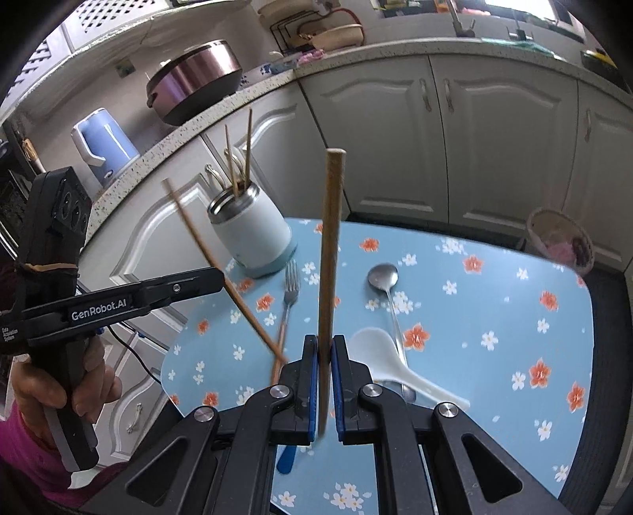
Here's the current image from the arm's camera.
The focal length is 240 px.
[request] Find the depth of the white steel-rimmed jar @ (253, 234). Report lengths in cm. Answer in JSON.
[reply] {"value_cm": 32.6}
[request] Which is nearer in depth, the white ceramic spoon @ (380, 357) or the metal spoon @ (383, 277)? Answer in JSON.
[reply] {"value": "white ceramic spoon"}
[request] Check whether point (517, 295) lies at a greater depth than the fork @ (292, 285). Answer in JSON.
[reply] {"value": false}
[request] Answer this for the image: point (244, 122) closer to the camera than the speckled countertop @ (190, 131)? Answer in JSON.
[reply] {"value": false}
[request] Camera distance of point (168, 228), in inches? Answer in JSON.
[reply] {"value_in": 18.6}
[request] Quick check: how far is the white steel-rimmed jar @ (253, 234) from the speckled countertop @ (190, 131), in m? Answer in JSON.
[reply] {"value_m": 0.356}
